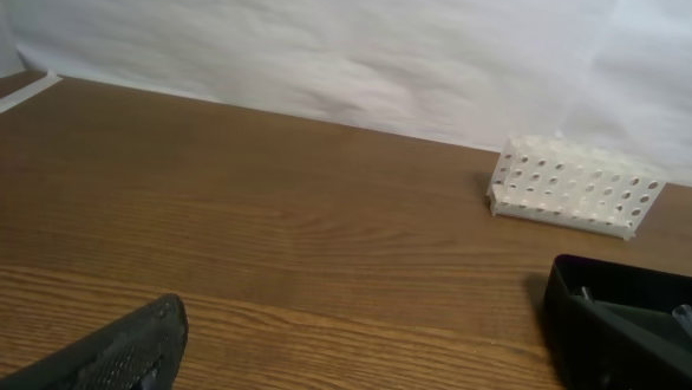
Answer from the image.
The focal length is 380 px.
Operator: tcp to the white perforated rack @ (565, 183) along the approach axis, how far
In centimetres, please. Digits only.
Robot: 35.3
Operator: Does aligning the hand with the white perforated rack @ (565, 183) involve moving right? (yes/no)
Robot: Yes
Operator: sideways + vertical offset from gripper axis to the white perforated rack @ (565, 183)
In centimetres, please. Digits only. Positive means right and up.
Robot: 21.4, -13.8
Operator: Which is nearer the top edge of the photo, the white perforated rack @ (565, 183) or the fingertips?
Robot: The white perforated rack @ (565, 183)
